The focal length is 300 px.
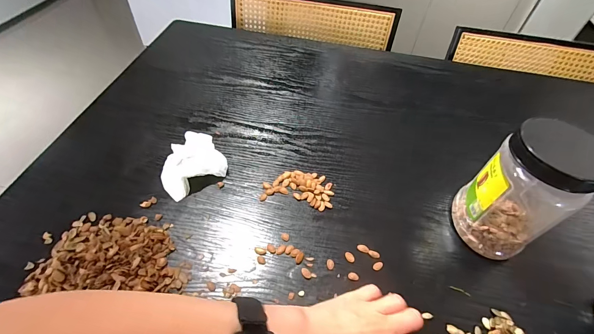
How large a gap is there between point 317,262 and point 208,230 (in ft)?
0.488

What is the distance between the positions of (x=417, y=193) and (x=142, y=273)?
0.384 m

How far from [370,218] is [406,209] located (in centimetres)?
5.7

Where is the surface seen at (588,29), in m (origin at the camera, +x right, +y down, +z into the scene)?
(1.191, -0.564, 1.217)

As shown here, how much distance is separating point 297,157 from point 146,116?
0.255 meters

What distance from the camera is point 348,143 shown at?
0.512 m

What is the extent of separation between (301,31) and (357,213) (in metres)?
0.614

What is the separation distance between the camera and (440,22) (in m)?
1.727

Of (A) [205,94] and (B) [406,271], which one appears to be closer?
(B) [406,271]

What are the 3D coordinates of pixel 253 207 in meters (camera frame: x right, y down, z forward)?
(-0.061, 0.058, 0.420)

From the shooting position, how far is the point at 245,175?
1.488 feet

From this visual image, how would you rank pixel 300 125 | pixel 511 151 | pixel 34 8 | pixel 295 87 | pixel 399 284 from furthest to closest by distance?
pixel 34 8, pixel 295 87, pixel 300 125, pixel 399 284, pixel 511 151

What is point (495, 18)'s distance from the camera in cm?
163.7

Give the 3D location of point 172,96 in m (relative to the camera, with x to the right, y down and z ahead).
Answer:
(-0.226, -0.128, 0.540)

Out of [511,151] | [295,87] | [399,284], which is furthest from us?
[295,87]

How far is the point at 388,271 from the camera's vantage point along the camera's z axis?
37.2 centimetres

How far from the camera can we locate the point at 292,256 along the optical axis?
376mm

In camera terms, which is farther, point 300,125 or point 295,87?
point 295,87

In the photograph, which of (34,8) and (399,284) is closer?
(399,284)

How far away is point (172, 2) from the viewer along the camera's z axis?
1.525 meters

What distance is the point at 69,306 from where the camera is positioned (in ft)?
0.617

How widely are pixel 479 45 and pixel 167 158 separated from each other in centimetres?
77.3

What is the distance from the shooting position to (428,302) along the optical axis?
1.140 feet
